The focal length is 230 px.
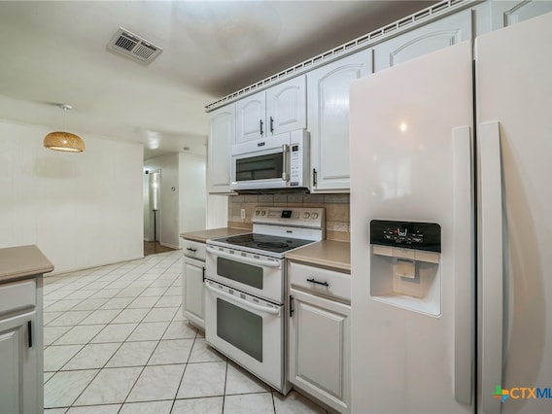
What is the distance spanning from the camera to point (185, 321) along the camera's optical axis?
91.5 inches

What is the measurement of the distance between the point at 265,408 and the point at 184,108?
303cm

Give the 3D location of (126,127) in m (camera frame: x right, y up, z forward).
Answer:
(-2.38, 1.26, 3.54)

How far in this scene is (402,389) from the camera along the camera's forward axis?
892mm

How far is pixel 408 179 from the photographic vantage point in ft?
2.91

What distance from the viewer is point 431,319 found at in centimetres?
84

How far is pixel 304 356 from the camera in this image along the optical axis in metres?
1.35

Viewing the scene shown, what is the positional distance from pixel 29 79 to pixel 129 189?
8.54 ft

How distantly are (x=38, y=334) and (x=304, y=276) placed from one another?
4.38ft

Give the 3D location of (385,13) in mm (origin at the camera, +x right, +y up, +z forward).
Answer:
(659, 1183, 1446)

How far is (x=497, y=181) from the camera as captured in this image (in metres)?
0.73

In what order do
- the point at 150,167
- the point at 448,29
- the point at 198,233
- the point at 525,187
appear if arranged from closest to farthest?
the point at 525,187
the point at 448,29
the point at 198,233
the point at 150,167

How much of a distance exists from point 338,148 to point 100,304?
3.12m

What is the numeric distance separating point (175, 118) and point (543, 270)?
358cm

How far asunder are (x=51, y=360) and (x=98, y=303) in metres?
1.02

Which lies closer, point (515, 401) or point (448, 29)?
point (515, 401)

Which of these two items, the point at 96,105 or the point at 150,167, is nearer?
the point at 96,105

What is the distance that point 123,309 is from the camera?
2.53 meters

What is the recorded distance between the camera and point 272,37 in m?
1.61

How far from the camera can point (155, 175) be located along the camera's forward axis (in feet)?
20.9

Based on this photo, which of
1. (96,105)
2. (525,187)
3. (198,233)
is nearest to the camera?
(525,187)

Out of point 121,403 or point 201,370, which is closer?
point 121,403

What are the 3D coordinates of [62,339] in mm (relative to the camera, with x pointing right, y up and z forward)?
(-1897, -1174, 1946)
